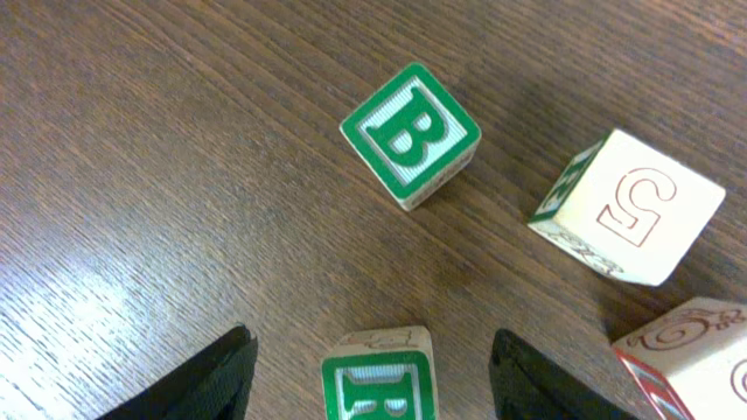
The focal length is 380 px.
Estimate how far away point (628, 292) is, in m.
0.123
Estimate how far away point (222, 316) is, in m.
0.143
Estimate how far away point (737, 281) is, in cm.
11.8
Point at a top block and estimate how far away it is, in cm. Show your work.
Pixel: (411, 130)
Edge pixels: (372, 169), (454, 100)
Span in pixels = √((454 - 372)² + (169 - 100)²) = 107 px
True span ≈ 3.0 cm
Distance = focal length · true span / span in pixels = 380 · 3.0 / 107 = 10.7 cm
